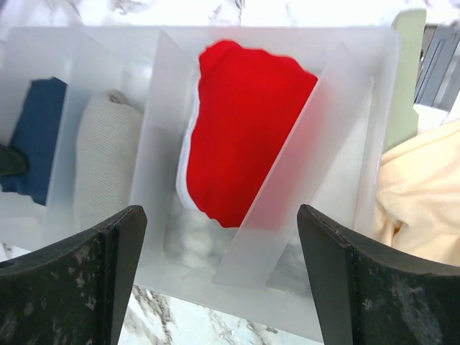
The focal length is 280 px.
Left or right of the claw is the garment at pixel x=111, y=125?
1) left
2) right
1
How far away from the fingertips is the cloth at pixel x=34, y=138?
1) 112 mm
2) 325 mm
3) 65 mm
4) 190 mm
4
remaining fingertip advance to the garment at pixel x=111, y=125?
1) 118 mm
2) 79 mm
2
